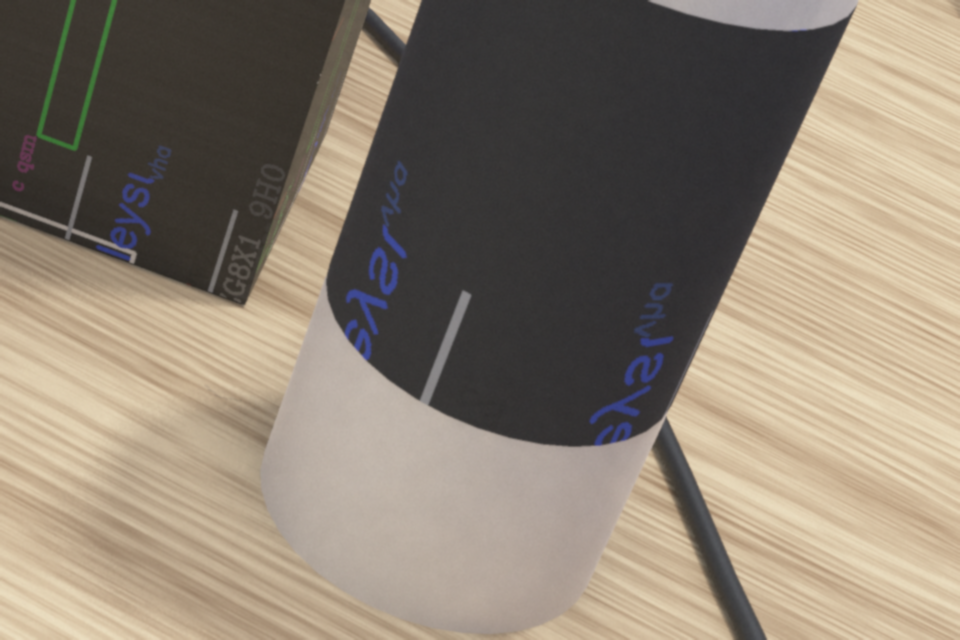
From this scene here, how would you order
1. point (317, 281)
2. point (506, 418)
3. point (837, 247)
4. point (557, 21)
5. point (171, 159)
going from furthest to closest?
point (837, 247) > point (317, 281) > point (171, 159) > point (506, 418) > point (557, 21)

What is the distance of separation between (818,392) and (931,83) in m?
0.176

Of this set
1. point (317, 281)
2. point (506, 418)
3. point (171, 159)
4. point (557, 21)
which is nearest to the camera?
point (557, 21)

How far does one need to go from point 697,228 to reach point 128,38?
0.121m

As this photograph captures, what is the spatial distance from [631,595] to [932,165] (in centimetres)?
21.8

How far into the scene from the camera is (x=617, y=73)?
31.9 cm

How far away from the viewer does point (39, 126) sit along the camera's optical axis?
0.417 m

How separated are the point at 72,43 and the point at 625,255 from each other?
12.4 centimetres

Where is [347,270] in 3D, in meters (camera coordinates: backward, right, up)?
(-0.360, -0.021, 0.008)

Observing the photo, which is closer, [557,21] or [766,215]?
[557,21]

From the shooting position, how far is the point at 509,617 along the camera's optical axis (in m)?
0.377

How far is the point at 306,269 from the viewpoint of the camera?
0.448m

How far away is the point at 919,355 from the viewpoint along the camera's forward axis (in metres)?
0.498

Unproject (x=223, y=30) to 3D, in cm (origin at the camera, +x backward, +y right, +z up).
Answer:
(-40.2, -4.4, 5.0)

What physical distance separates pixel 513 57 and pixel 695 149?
0.094ft

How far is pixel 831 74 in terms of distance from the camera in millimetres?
604

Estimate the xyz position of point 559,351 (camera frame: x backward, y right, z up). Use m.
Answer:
(-0.344, 0.012, -0.005)

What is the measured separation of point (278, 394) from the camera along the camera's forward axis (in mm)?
412

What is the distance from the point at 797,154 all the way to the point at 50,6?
21.7 centimetres

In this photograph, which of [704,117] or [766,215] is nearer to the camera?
[704,117]

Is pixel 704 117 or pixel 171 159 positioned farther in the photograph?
pixel 171 159

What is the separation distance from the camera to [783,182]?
1.785 feet

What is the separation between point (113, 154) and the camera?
41.8cm
